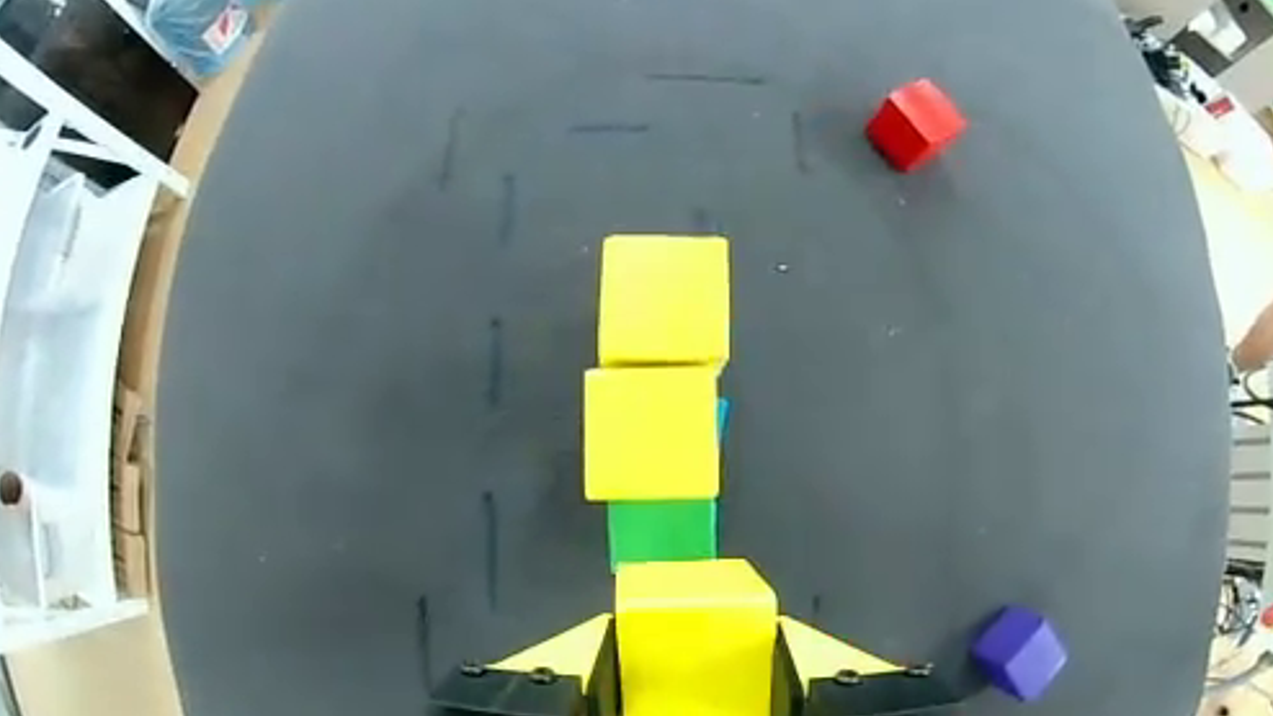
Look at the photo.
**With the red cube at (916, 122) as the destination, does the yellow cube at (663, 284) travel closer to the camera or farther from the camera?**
farther

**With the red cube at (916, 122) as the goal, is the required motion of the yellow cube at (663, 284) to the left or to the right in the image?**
right

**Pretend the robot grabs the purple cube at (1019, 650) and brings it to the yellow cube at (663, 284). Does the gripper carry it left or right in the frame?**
left

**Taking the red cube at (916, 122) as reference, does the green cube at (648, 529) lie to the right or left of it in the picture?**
left

